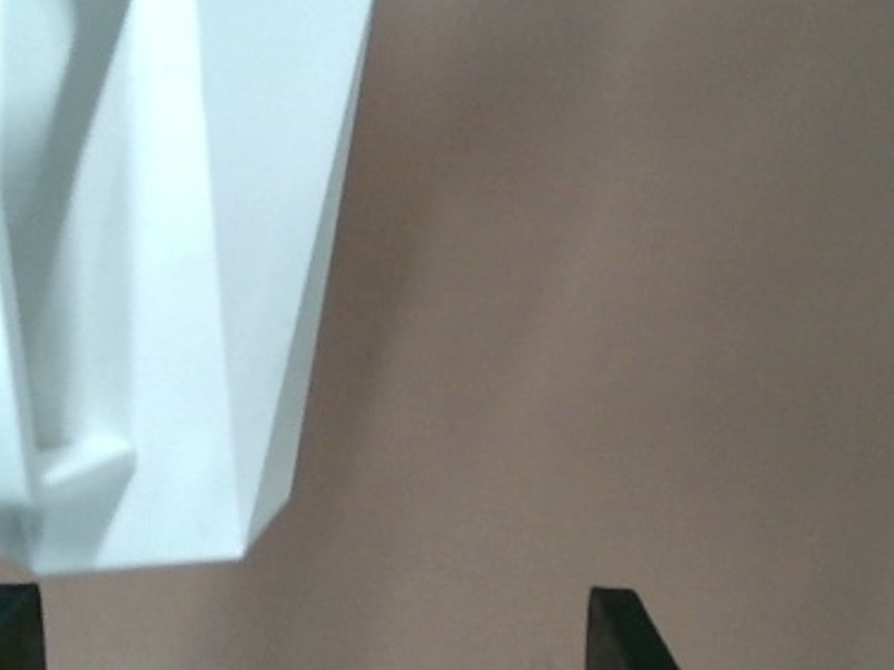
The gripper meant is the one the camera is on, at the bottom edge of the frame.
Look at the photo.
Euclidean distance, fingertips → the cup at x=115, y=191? approx 3.7 inches
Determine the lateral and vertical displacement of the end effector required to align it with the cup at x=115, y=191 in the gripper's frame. left by 1.6 inches, then up by 3.2 inches
